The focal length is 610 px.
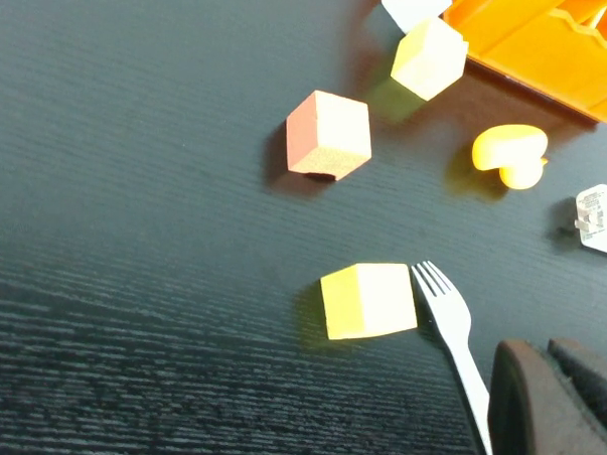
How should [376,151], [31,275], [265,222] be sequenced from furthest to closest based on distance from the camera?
[376,151]
[265,222]
[31,275]

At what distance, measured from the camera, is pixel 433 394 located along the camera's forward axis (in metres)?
0.369

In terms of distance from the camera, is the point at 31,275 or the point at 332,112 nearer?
the point at 31,275

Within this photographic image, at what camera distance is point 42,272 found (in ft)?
0.916

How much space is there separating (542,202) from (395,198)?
14.9 centimetres

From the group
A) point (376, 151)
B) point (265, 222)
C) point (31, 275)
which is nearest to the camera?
point (31, 275)

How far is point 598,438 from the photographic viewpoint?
0.257 ft

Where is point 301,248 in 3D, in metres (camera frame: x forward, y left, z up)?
(0.354, 0.001, -0.012)

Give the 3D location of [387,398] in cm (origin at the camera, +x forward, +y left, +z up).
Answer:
(35.1, -4.8, -9.9)

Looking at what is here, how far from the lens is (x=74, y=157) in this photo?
0.304 meters

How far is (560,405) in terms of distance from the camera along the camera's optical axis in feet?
0.283

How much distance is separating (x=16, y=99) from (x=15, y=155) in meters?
0.030

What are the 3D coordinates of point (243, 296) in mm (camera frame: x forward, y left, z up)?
(325, 32, -37)

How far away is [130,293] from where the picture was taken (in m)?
0.296

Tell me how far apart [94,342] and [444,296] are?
211 mm

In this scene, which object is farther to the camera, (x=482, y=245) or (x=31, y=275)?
(x=482, y=245)

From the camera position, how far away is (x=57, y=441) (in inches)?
10.25

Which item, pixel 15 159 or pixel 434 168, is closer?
pixel 15 159

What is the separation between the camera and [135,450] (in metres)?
0.275

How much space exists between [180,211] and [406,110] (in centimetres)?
19.6

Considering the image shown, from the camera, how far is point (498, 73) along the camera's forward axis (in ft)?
1.669

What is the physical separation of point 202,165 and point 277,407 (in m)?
0.137

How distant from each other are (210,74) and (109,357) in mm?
174
